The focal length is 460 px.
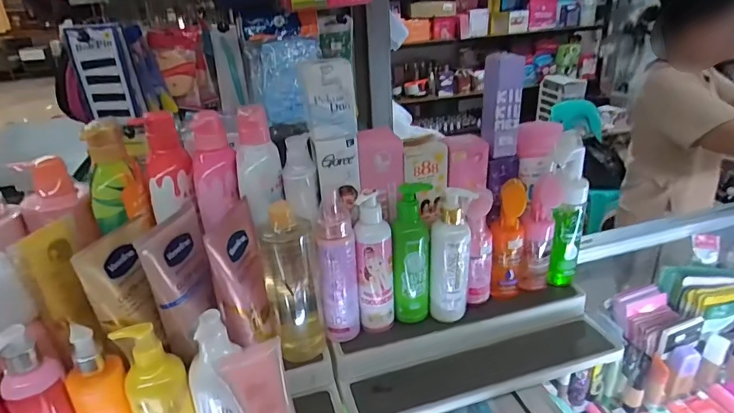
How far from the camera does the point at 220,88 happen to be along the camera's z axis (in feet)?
2.804

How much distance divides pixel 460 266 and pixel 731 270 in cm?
70.3

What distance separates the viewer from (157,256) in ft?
1.519

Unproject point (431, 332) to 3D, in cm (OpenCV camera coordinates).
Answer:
(8.8, 17.3, 63.1)

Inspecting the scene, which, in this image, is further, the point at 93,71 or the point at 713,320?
the point at 713,320

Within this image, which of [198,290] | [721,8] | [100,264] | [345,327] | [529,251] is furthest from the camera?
[721,8]

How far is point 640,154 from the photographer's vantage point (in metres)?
1.391

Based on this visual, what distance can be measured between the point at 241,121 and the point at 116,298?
227 millimetres

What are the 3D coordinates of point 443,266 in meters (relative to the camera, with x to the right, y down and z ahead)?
(0.097, 0.076, 0.584)

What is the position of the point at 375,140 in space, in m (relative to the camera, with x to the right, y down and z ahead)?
(0.010, -0.080, 0.558)

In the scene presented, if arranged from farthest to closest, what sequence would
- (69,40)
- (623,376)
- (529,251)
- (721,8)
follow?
(721,8), (623,376), (69,40), (529,251)

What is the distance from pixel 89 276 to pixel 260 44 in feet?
1.557

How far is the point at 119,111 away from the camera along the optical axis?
79.6 cm

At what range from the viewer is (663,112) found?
4.144ft

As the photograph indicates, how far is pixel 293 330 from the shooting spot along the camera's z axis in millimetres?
552

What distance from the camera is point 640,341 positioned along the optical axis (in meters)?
0.856

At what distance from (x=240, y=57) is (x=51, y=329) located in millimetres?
515

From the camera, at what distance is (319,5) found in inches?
29.34

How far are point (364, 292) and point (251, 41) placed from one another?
1.531 ft

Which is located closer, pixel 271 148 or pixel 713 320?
pixel 271 148

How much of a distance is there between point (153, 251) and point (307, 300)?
180 mm

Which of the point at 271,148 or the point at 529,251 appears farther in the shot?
the point at 529,251

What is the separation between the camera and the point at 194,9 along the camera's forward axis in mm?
857
